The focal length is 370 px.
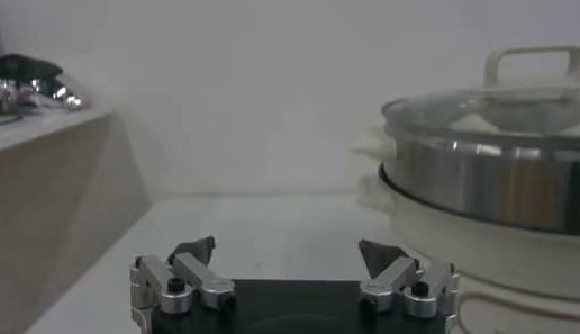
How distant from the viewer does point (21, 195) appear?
842mm

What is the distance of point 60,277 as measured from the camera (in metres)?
0.90

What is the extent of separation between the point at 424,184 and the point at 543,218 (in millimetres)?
90

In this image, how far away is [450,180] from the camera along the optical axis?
30.6 centimetres

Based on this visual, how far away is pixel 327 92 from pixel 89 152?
539 mm

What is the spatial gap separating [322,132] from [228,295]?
0.62m

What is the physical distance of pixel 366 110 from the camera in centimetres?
73.8

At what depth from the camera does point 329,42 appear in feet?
2.32

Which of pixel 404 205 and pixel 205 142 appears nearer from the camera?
pixel 404 205

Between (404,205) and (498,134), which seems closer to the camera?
(498,134)

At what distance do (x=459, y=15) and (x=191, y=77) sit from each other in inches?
20.59

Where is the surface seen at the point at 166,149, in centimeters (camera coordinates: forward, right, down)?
(78.8, -26.7, -3.9)

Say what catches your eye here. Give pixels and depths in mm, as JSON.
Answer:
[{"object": "covered steamer", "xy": [509, 177], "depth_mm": 273}]

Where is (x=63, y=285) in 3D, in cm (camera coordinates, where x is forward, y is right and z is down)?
(91.0, -57.1, 29.7)

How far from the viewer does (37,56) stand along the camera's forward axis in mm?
752

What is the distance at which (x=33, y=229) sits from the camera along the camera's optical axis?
0.87 metres

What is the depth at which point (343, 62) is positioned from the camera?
0.72m

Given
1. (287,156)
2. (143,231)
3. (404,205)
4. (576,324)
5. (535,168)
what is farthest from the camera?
(287,156)
